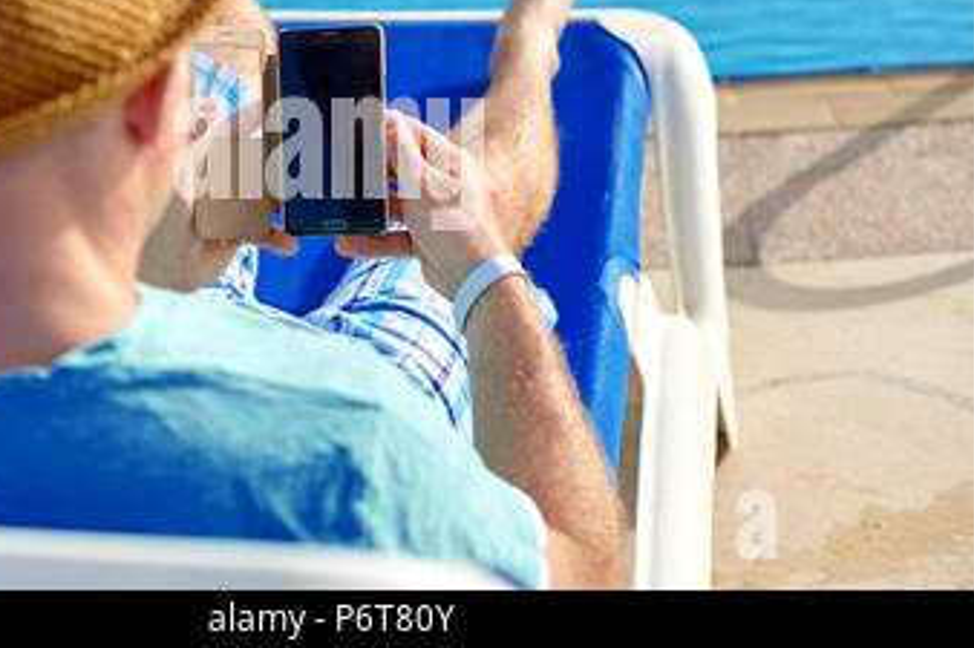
- the smartphone at (x=332, y=131) range from camera: 1.6 metres
